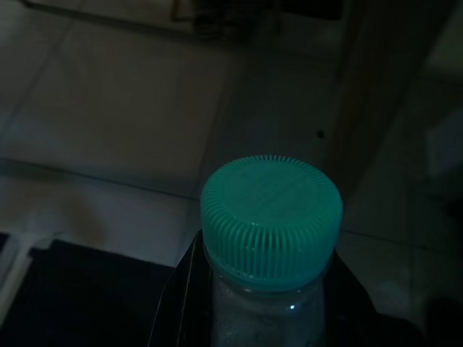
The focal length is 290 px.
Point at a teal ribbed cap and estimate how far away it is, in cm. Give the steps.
Pixel: (272, 207)
Edge pixels: (202, 223), (340, 223)
Size in pixels = 340 - 202 = 138 px
Real size ≈ 3.0 cm
Depth = focal length · real size / size in pixels = 290 · 3.0 / 138 = 6.3 cm
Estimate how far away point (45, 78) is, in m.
0.739
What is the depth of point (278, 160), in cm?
7.6
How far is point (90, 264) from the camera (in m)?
0.533
